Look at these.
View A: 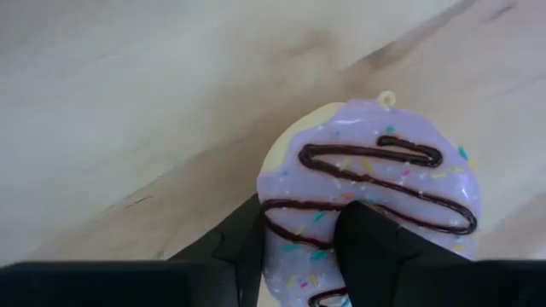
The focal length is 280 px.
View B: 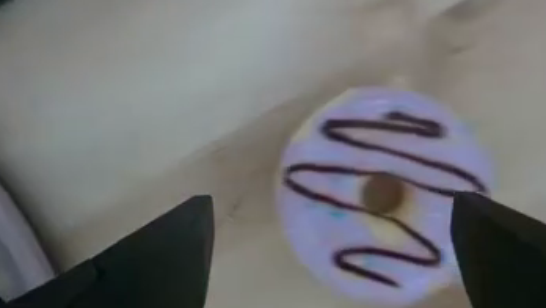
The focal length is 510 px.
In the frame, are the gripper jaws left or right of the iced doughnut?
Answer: left
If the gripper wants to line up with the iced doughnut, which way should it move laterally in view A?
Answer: right
